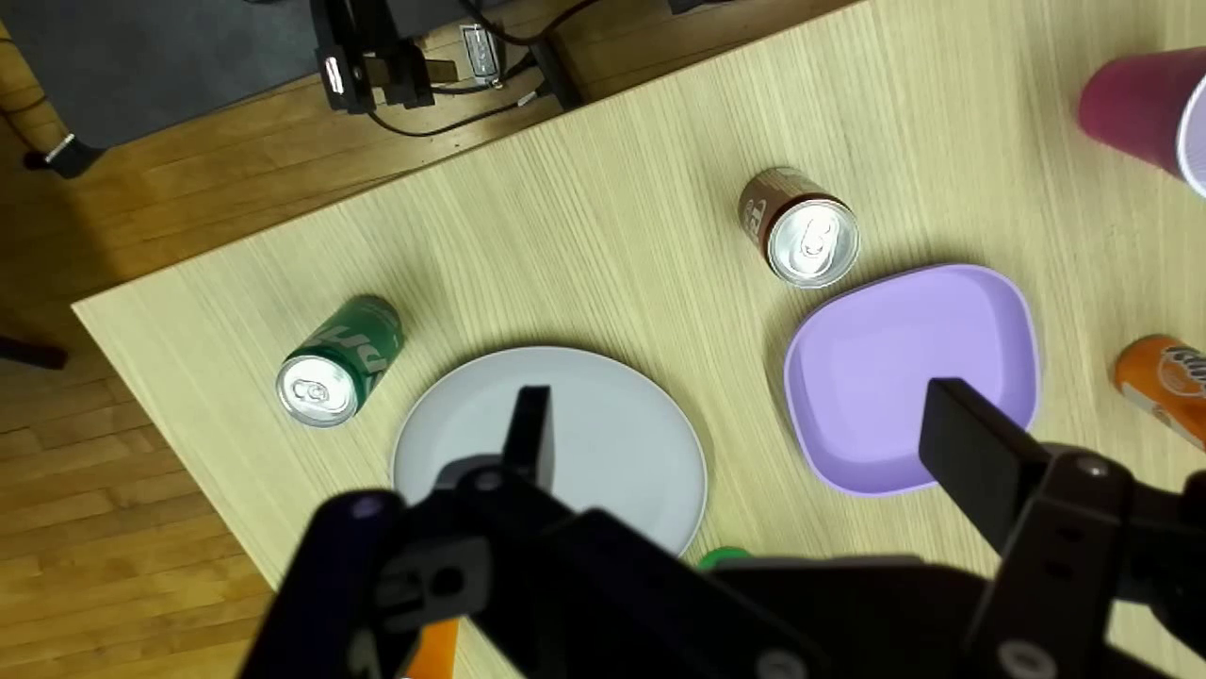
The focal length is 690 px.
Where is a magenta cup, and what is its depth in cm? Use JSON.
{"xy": [1136, 113], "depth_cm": 41.0}
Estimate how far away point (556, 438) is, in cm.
58.0
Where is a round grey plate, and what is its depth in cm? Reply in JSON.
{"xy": [612, 434], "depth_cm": 57.6}
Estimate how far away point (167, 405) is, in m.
0.589
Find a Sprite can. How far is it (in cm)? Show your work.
Location: (353, 339)
Edges: (290, 415), (397, 313)
Size in the image = √((397 - 290)² + (415 - 313)²) = 148 px
Real size ≈ 11.2 cm
Depth = focal length · real size / size in the image = 690 · 11.2 / 148 = 52.2 cm
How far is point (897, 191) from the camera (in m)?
0.498
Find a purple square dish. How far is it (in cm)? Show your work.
Location: (904, 367)
Edges: (791, 421), (1036, 339)
Size in the image = √((1036 - 791)² + (421 - 339)²) = 258 px
Real size ≈ 19.1 cm
Depth = focal length · real size / size in the image = 690 · 19.1 / 258 = 51.1 cm
